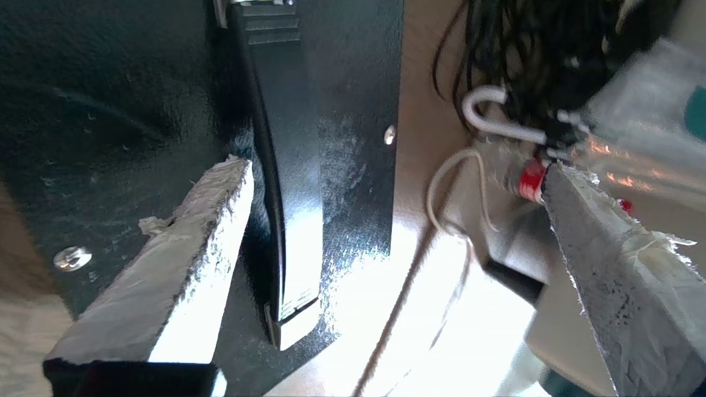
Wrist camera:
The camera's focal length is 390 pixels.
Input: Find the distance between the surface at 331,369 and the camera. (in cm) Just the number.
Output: 57.3
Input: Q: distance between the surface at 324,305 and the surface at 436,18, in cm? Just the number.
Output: 32.7
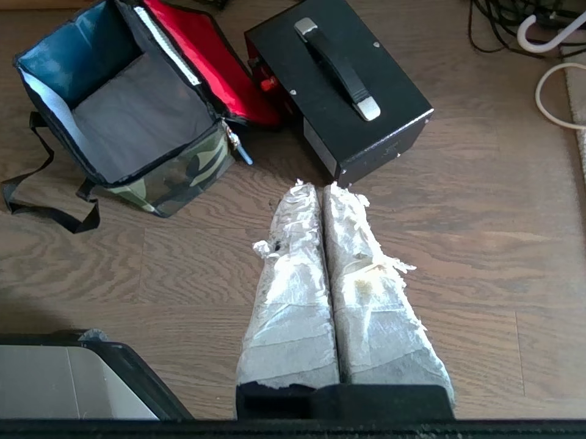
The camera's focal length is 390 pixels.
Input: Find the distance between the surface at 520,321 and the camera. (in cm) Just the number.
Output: 64.1
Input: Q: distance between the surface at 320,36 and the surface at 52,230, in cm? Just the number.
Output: 56.8
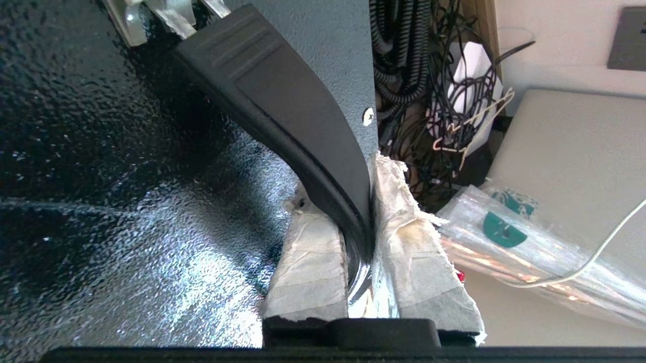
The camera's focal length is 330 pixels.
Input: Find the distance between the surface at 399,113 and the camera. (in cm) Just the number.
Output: 67.2
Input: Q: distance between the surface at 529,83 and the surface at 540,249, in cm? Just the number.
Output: 50.4
